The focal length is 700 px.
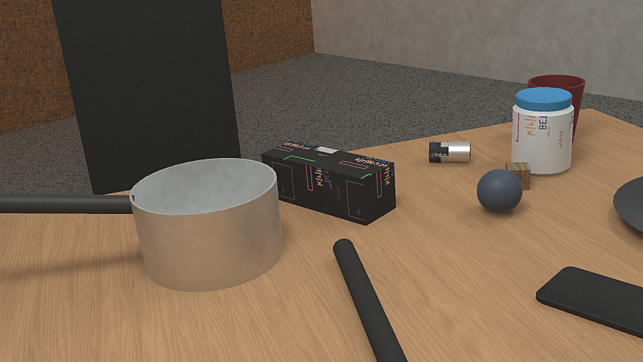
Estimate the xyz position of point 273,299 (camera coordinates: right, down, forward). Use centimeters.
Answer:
(-5.1, 12.6, 74.3)

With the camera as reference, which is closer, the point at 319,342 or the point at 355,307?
the point at 319,342

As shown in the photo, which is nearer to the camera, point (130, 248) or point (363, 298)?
point (363, 298)

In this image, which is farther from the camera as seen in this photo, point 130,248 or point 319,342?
point 130,248

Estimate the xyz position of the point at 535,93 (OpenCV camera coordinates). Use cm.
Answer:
(30.4, -12.5, 99.0)

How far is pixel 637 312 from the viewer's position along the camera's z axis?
2.153 ft

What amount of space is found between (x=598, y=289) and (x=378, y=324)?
23.3cm

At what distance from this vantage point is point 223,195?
2.958ft

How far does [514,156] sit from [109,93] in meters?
1.735

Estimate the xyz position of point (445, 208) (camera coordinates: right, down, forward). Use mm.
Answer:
(163, 36, 919)

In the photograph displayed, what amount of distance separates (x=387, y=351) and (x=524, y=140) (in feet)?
1.599

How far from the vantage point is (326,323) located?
2.273 feet

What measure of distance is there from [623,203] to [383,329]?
0.399 metres

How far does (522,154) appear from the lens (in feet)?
3.252

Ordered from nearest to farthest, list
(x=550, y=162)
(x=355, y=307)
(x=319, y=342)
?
(x=319, y=342), (x=355, y=307), (x=550, y=162)

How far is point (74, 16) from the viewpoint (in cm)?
227.8

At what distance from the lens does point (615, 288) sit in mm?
696

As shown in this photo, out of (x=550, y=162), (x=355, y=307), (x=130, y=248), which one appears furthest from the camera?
(x=550, y=162)

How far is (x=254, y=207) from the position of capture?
2.488ft

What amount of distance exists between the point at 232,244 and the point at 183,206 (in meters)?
0.164

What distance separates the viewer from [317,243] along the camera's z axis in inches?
33.68

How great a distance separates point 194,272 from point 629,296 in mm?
446

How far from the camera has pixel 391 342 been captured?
61.3cm
